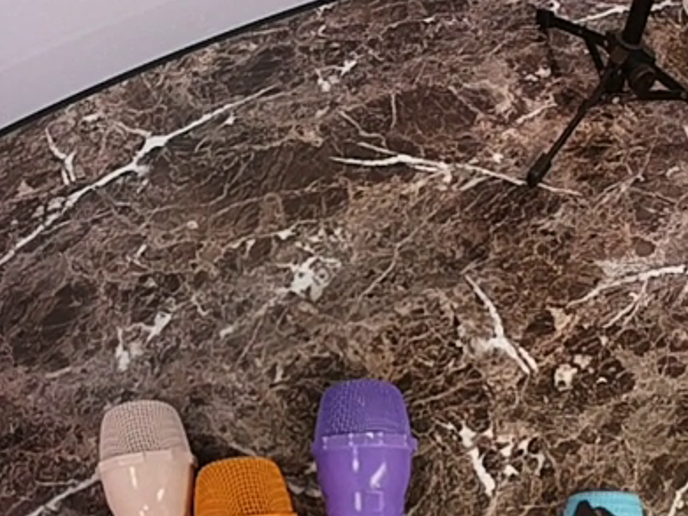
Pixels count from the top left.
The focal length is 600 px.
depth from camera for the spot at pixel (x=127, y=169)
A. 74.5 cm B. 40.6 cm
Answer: B
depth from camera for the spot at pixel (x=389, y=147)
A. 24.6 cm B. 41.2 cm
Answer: B
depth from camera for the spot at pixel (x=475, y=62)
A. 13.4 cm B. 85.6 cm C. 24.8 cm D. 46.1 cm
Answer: D
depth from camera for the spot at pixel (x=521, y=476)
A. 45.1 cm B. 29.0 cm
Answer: B
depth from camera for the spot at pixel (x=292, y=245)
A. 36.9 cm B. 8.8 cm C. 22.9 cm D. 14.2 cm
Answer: A
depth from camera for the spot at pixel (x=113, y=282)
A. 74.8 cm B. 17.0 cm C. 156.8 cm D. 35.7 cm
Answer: D
